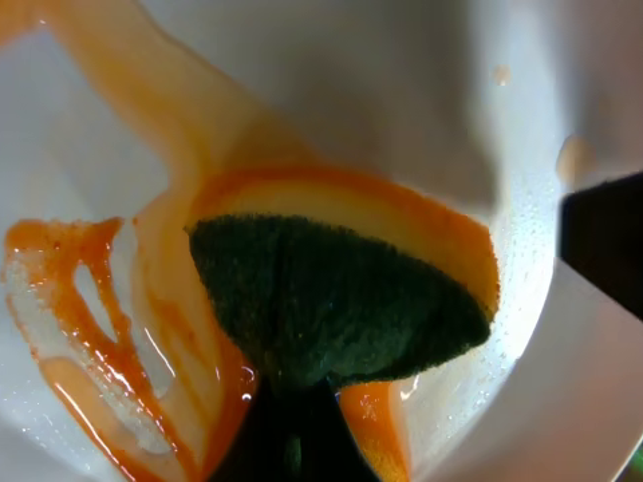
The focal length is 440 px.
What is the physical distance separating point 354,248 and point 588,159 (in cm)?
7.7

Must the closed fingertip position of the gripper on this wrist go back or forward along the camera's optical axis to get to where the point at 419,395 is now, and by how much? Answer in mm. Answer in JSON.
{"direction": "forward", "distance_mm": 30}

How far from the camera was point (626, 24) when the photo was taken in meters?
0.12

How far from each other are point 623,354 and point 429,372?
0.06 meters

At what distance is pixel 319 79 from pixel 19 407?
0.10 m

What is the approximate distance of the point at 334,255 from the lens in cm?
8.5

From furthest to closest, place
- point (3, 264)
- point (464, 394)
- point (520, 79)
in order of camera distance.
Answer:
1. point (464, 394)
2. point (520, 79)
3. point (3, 264)

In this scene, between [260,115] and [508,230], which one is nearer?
[260,115]

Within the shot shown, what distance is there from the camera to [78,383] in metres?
0.09

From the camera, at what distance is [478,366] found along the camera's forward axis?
0.13 meters

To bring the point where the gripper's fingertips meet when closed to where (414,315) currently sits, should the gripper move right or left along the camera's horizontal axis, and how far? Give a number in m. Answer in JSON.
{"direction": "right", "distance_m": 0.026}

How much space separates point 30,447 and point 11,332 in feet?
0.09

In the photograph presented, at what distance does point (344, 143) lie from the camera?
0.324 feet

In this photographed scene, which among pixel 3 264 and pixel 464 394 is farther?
pixel 464 394

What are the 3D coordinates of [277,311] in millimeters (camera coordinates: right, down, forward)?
(-8, 13, 83)

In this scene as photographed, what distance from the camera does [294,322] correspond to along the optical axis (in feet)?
0.27

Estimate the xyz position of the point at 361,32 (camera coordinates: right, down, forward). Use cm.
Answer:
(0.8, -4.5, 9.3)

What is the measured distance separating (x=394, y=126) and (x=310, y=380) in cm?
6.0

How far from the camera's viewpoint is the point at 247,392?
9.7 centimetres

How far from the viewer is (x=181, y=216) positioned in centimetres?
8.9

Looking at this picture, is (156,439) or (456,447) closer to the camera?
(156,439)

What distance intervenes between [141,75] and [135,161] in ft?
0.05

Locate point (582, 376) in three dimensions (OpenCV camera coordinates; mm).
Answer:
(78, 41, 134)

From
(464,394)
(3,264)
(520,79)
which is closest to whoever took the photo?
(3,264)

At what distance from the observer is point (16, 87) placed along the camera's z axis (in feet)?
0.25

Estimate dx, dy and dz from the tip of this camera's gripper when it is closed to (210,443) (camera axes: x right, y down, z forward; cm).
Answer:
(-2.0, 1.4, 0.5)

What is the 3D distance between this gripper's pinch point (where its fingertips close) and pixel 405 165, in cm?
5.9
